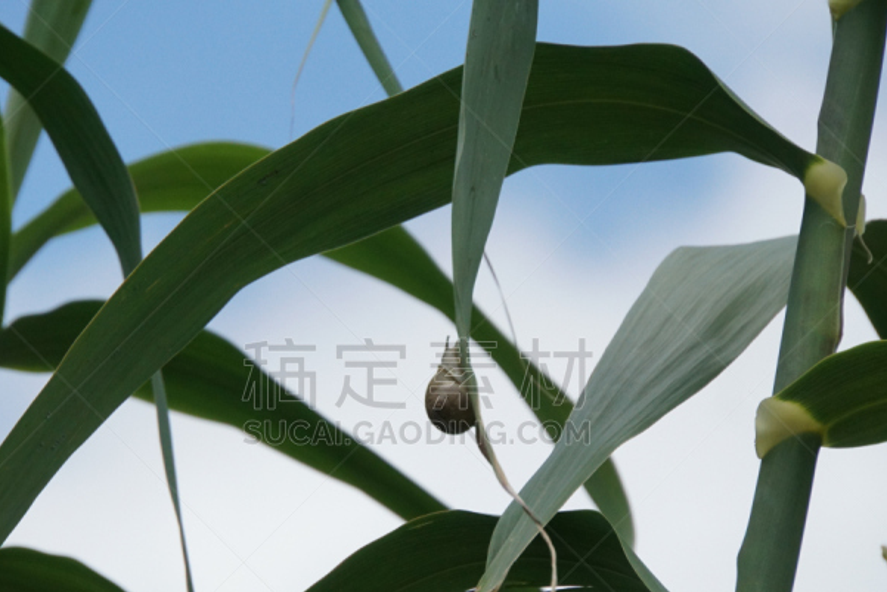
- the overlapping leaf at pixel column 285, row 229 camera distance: 16 inches.
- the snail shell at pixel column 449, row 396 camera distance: 16 inches.
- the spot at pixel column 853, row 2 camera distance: 16 inches.
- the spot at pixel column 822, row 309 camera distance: 15 inches.
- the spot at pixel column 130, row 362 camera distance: 16 inches.
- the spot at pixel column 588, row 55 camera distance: 16 inches.
